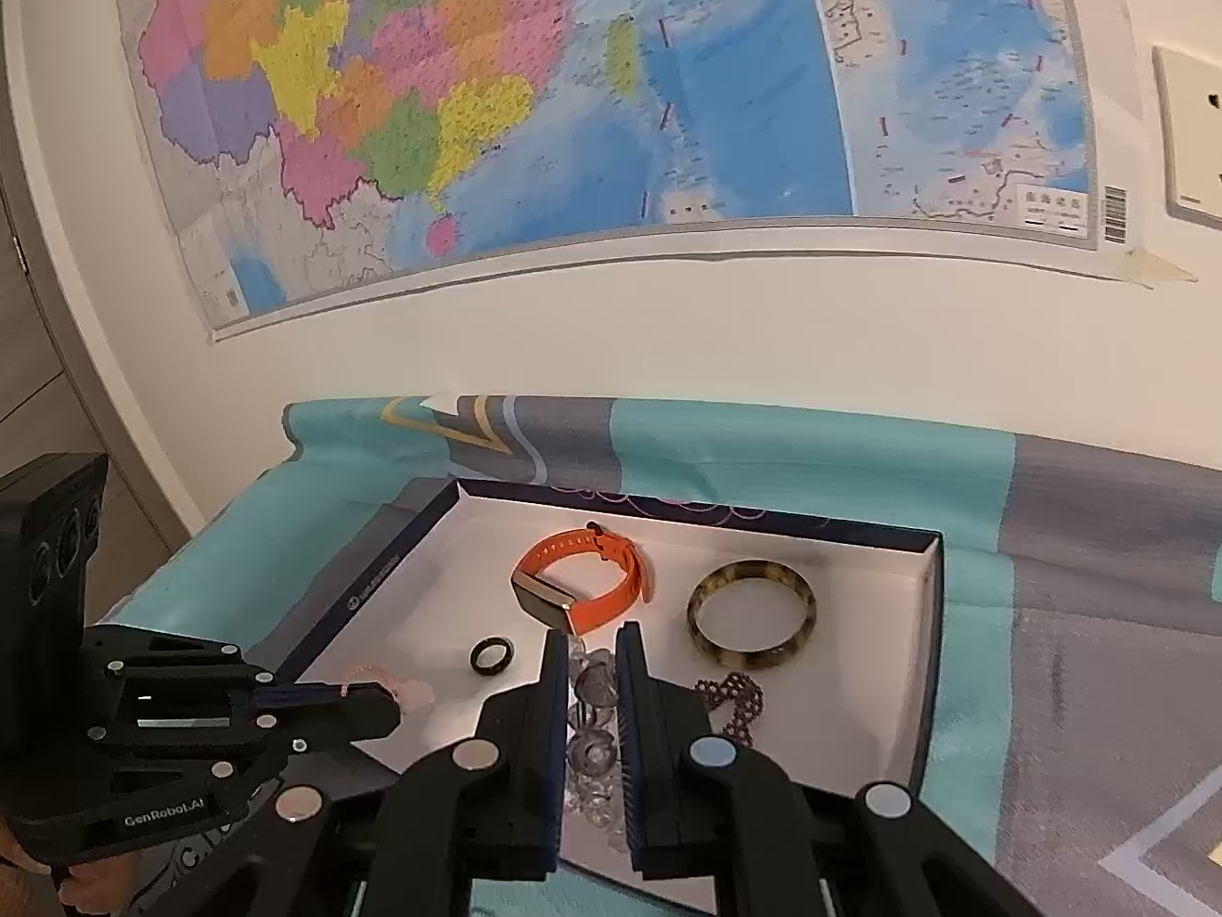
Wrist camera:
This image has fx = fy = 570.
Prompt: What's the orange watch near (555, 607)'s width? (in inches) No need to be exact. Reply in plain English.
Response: The orange watch near (555, 607) is roughly 3 in across.

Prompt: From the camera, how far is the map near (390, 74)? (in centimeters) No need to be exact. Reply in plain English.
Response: The depth of the map near (390, 74) is 29 cm.

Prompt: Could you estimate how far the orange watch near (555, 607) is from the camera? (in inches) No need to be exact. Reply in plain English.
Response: Seen from the camera, the orange watch near (555, 607) lies at a depth of 11 in.

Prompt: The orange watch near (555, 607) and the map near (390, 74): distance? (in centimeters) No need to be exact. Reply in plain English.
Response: As the crow flies, the orange watch near (555, 607) to the map near (390, 74) is 37 cm.

